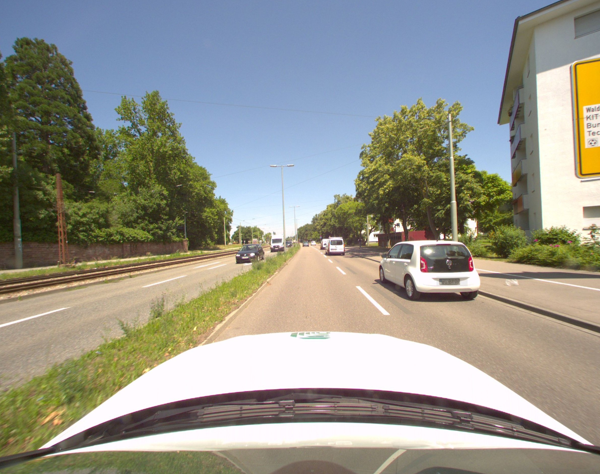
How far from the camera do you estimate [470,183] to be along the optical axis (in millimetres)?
16905

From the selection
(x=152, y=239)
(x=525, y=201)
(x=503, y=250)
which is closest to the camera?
(x=503, y=250)

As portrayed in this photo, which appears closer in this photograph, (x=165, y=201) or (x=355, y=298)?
(x=355, y=298)

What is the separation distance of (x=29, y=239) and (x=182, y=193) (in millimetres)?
25313

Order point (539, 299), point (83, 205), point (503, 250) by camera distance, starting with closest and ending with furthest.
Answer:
point (539, 299) < point (503, 250) < point (83, 205)

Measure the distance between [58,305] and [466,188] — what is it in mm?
21770

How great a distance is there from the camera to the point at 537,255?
32.9 feet

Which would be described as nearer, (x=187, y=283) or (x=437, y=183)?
(x=187, y=283)

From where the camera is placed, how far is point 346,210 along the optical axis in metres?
48.4

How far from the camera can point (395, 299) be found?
6.16 meters

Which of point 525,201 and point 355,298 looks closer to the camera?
point 355,298

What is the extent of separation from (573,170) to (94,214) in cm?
3532

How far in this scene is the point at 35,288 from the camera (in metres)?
10.2

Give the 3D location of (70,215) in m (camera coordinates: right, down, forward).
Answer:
(-21.62, -1.96, 23.88)

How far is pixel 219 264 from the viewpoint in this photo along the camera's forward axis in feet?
63.6

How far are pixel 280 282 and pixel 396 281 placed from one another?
13.9 feet

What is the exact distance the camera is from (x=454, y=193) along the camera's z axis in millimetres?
16482

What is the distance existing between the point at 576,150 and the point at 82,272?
983 inches

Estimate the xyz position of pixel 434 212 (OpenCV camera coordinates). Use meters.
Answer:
(10.65, -1.87, 19.02)

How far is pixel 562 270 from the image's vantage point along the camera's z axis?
848cm

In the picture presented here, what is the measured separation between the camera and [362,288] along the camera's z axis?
760cm

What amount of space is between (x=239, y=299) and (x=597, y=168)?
963 cm

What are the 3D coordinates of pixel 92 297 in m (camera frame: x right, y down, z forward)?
(-6.98, 2.01, 8.46)
